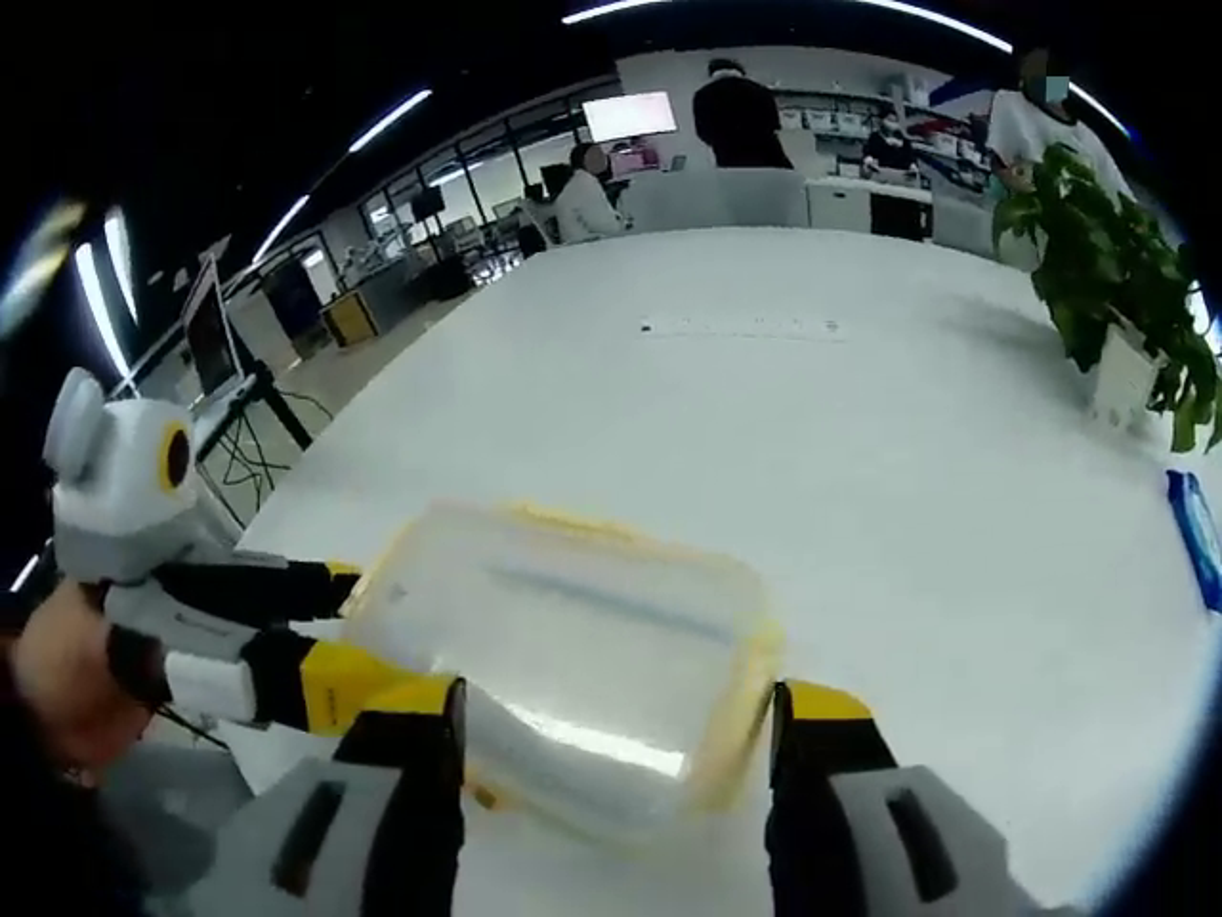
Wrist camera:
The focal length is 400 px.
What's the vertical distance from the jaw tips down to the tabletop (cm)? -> 6.3 cm
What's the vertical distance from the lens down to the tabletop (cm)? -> 19.3 cm
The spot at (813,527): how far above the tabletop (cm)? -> 0.0 cm
